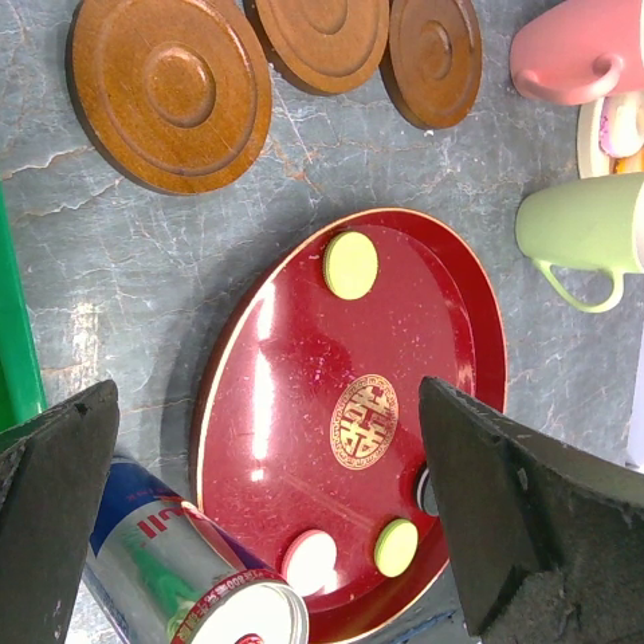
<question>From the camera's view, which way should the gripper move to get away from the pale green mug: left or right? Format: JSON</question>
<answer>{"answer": "left"}</answer>
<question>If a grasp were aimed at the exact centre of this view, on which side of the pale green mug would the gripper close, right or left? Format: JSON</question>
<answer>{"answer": "left"}</answer>
